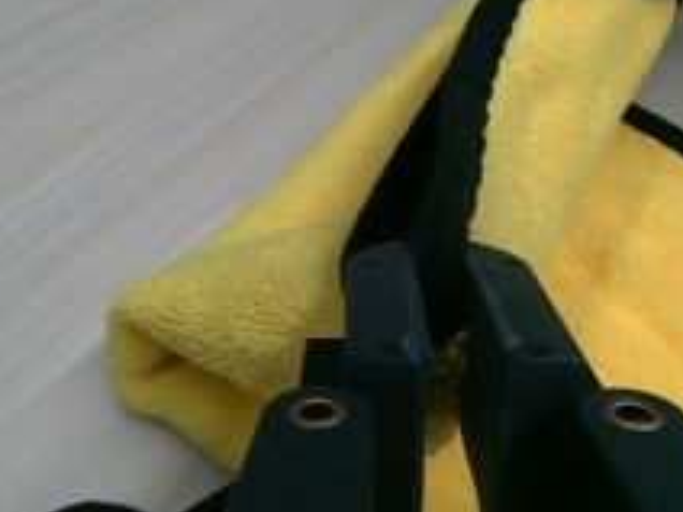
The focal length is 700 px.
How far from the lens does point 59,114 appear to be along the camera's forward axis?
231 millimetres

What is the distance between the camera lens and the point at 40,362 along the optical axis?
0.18 meters

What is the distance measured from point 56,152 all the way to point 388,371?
0.18 m

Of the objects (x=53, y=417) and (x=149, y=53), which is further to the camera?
(x=149, y=53)

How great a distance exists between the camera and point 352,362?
2.96 inches

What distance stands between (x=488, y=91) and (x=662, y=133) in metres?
0.14

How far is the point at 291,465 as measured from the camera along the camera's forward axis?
0.210 feet

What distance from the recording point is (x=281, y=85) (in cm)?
25.1

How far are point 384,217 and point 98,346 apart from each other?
3.54 inches

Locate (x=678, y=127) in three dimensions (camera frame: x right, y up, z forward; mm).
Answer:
(126, 48, 256)

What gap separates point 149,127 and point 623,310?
0.529ft

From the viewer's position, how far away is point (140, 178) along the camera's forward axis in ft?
0.72

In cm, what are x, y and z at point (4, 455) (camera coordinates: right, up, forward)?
(-7.8, -4.7, 16.6)

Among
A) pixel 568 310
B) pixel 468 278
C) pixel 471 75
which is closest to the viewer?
pixel 468 278

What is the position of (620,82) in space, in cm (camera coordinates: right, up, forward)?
(7.4, 4.6, 18.1)

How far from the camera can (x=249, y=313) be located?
13.2cm

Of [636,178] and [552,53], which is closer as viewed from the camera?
[552,53]

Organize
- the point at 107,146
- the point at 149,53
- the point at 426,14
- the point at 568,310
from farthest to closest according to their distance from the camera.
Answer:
the point at 426,14
the point at 149,53
the point at 107,146
the point at 568,310

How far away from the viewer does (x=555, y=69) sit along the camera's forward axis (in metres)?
0.17

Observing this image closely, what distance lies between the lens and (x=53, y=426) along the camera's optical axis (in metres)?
0.17

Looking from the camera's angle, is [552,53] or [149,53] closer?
[552,53]

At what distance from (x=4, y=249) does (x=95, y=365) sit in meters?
0.05

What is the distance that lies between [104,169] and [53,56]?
0.187ft
